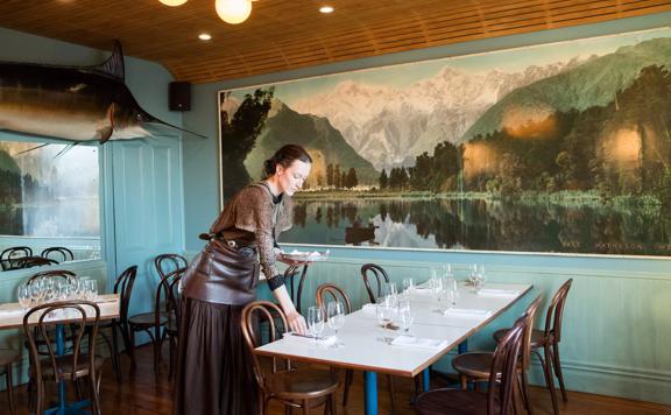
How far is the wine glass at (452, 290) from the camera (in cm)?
397.5
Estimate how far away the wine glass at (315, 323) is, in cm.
300.4
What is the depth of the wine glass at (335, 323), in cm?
302.1
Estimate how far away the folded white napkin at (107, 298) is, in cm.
489.5
